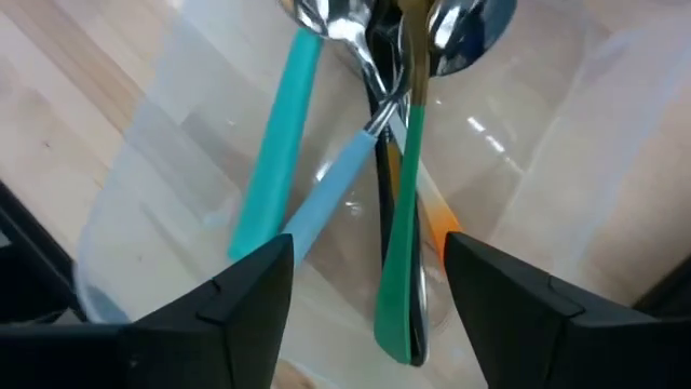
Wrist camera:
Query: When the gripper slides sideways to push the teal handle near (262, 214), which side of the gripper trails, left or right, from the camera's view?
(A) left
(B) right
Result: B
Query: If the thin green utensil handle near (392, 314) and the teal handle near (262, 214) were both pushed leftward across the camera's view, which of the thin green utensil handle near (392, 314) or the teal handle near (262, 214) would be in the lead?
(A) the thin green utensil handle
(B) the teal handle
Result: B
